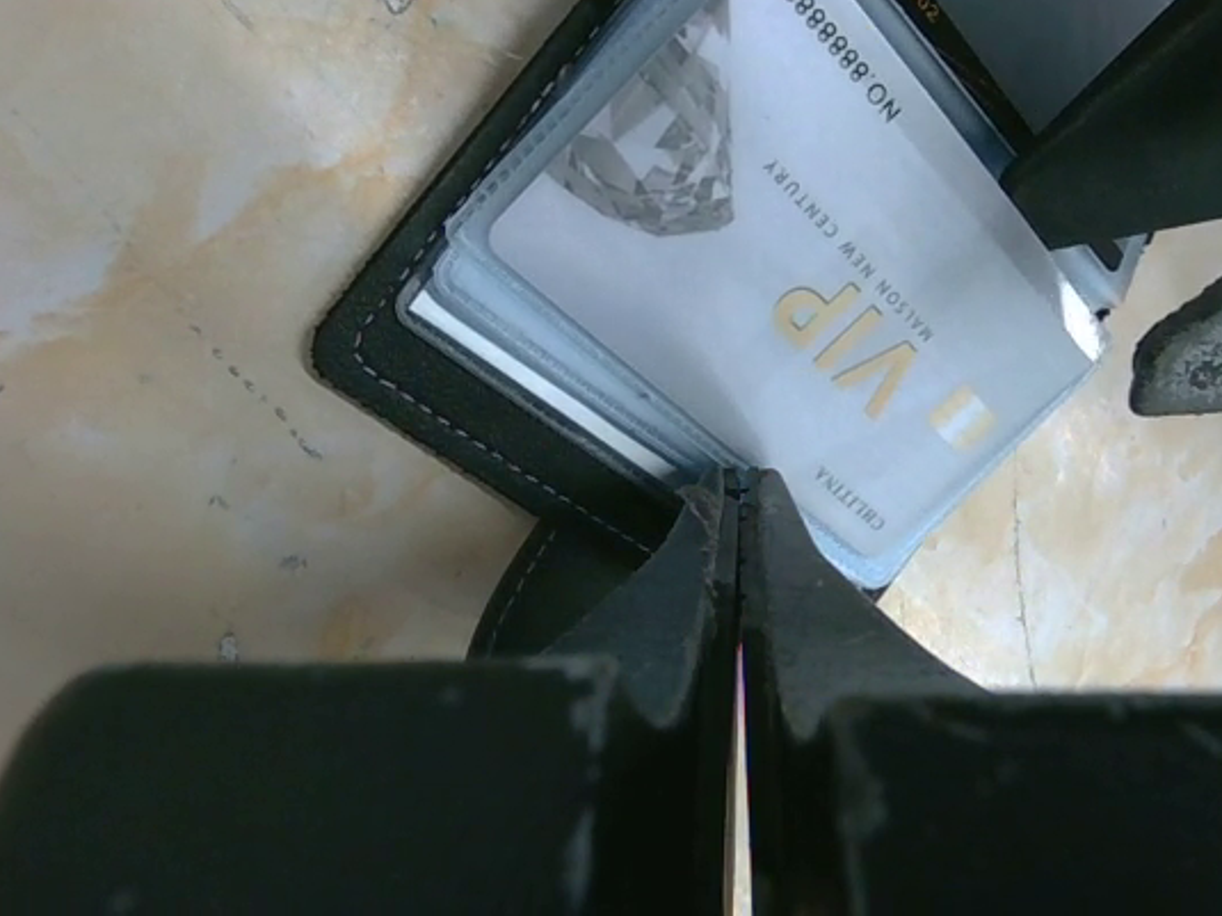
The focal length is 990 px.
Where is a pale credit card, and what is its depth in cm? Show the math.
Location: (768, 229)
Opposite edges: (681, 406), (953, 129)
Size in the image = sqrt((953 - 681)^2 + (406 - 129)^2) = 388 px
Actual size ≈ 5.7 cm
Depth = focal length * actual size / size in the image = 990 * 5.7 / 388 = 14.5 cm
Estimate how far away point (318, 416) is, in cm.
12.2
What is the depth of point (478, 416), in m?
0.129
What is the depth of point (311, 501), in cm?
12.3
